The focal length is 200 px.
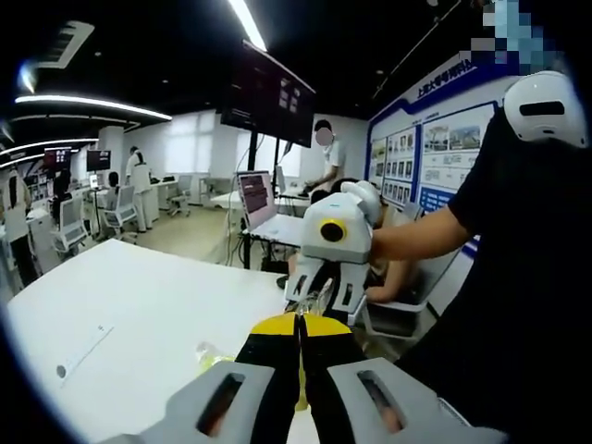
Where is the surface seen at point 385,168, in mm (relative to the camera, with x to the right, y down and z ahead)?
(1469, -915, 3052)

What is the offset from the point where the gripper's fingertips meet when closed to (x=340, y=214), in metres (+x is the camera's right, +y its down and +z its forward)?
(0.040, -0.058, 0.053)

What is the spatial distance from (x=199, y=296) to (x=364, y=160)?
454.1cm

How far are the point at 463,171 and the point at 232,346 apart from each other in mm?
1866

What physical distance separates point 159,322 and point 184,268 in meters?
0.289

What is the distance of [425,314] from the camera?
5.029 ft

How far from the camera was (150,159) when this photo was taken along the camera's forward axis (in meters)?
4.226

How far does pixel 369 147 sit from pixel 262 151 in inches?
98.69

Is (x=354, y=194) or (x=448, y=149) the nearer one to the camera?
(x=354, y=194)

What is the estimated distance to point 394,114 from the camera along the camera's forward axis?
259.0cm

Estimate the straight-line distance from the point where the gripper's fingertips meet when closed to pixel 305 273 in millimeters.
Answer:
80

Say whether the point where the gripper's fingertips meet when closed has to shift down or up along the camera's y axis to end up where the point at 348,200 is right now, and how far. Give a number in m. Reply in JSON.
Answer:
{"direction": "up", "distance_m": 0.073}

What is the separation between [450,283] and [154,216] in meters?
4.709

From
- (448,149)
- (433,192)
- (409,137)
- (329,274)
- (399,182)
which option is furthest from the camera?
(399,182)

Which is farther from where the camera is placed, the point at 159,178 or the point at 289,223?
the point at 159,178

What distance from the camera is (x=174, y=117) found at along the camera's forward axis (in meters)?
4.048

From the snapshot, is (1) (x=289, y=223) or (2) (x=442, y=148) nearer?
(1) (x=289, y=223)

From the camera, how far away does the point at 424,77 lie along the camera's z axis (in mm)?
1554

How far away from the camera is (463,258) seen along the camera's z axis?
47.15 inches

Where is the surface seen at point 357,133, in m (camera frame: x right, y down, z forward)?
(1.376, -2.102, 4.183)

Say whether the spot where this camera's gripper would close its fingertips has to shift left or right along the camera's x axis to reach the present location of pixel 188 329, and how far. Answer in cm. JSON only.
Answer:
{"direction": "left", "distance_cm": 26.5}

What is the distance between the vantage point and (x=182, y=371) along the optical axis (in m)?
0.248

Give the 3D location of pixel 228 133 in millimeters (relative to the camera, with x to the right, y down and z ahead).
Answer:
(-1774, -2193, 4281)

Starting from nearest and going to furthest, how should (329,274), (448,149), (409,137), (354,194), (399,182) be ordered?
(354,194)
(329,274)
(448,149)
(409,137)
(399,182)

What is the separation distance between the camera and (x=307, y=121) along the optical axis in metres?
0.934

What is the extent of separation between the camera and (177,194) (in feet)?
13.169

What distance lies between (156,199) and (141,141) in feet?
9.406
